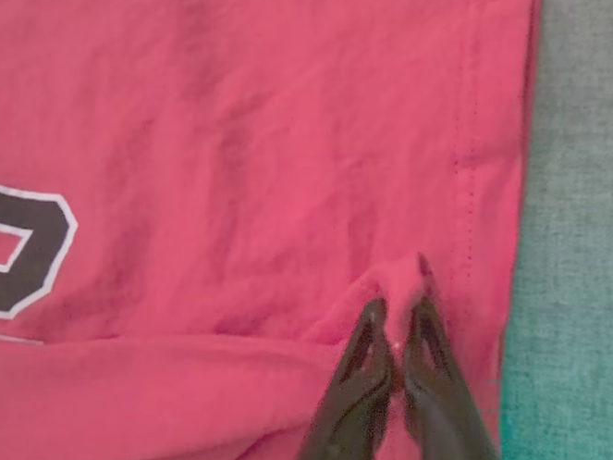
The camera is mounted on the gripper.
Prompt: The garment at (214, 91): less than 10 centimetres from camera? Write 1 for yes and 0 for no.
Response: 0

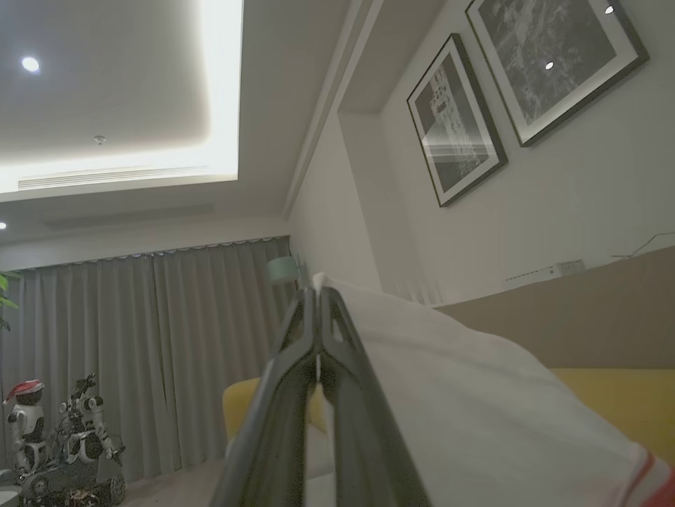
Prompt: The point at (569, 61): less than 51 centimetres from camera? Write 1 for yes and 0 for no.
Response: 0

